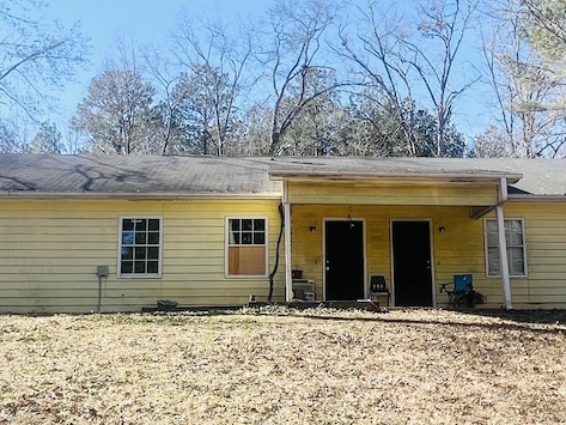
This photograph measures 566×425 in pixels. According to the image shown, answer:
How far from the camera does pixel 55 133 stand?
32724mm

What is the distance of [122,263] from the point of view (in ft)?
40.8

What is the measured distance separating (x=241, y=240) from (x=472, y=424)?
25.3 feet

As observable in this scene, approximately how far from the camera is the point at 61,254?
40.7ft

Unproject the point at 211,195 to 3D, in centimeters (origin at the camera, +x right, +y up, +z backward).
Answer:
(-143, 32, -1240)

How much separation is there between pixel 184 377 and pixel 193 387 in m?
0.33

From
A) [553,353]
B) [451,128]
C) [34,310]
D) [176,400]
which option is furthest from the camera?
[451,128]

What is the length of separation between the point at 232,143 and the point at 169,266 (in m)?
20.1

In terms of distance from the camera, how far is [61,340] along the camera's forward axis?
8414 mm

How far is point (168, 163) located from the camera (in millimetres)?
15007

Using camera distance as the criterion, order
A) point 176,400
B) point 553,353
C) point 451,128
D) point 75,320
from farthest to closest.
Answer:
point 451,128 → point 75,320 → point 553,353 → point 176,400

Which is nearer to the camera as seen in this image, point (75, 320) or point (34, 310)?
point (75, 320)

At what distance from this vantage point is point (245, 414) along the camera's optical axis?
573 centimetres

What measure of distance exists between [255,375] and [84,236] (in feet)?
22.5

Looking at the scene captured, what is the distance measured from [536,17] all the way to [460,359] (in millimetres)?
14247

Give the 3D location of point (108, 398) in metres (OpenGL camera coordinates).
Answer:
(-1.74, -1.88, -6.16)

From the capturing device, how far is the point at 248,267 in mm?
12421

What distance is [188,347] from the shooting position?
26.2 feet

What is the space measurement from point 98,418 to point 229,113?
27517mm

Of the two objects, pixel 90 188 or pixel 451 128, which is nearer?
pixel 90 188

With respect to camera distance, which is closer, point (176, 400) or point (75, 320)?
point (176, 400)

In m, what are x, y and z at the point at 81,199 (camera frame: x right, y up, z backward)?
(-3.99, 0.24, -12.44)

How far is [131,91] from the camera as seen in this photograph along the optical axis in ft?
108
